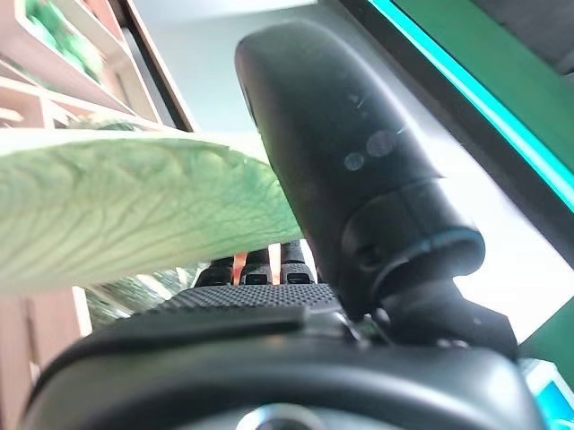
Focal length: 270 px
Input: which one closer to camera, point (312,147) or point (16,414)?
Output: Point (312,147) is closer to the camera.
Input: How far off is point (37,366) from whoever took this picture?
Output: 26.0 centimeters or so.
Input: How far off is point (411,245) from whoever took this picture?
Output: Close to 5.4 centimeters.
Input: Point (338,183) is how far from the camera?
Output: The camera is 6.2 centimeters from point (338,183).
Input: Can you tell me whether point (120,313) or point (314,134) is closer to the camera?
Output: Point (314,134), I think.
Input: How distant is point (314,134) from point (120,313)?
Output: Estimated: 31.2 centimeters.
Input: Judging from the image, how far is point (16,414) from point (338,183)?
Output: ~38.1 centimeters
